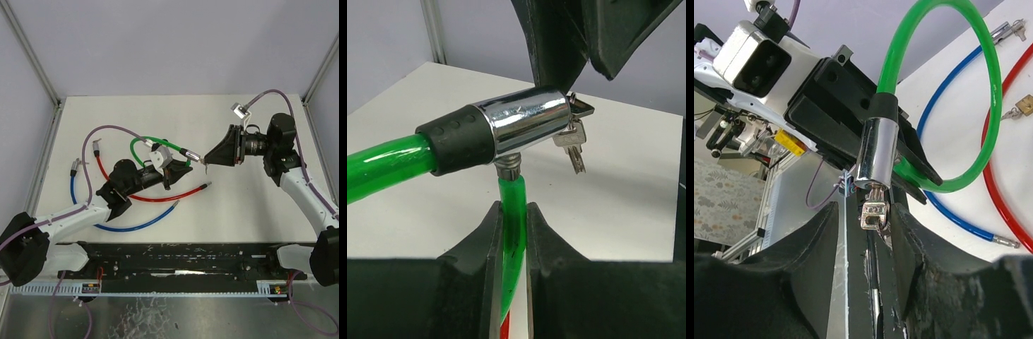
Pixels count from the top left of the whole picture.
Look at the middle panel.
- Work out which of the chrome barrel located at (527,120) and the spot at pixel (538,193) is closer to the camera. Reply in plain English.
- Comparing the chrome barrel located at (527,120) with the spot at pixel (538,193), the nearer to the camera is the chrome barrel located at (527,120).
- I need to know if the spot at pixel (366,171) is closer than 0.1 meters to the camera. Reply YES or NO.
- YES
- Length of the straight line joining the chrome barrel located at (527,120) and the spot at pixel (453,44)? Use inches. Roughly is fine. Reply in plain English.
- Taking depth into account, the chrome barrel located at (527,120) and the spot at pixel (453,44) are 32 inches apart.
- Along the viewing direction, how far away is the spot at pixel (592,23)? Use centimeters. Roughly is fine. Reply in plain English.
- Relative to the camera, the spot at pixel (592,23) sits at a depth of 11 centimeters.
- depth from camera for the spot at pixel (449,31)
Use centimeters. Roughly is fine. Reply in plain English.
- From the lens, the spot at pixel (449,31) is about 79 centimeters away.
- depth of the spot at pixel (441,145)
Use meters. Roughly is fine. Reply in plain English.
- The spot at pixel (441,145) lies at roughly 0.08 meters from the camera.
